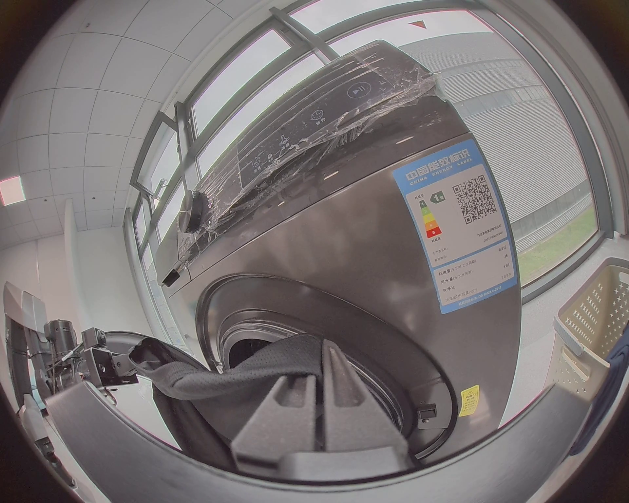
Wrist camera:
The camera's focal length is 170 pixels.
1. the depth at the spot at (462, 287)? Tell me briefly.
3.8 inches from the camera.
2. From the camera's point of view, is the spot at (349, 213) or the spot at (329, 325) farther away? Answer in a sentence.
The spot at (329, 325) is deeper.
3. What distance is the spot at (426, 362) from the camera at? Tell me briefly.
Approximately 4.6 inches.
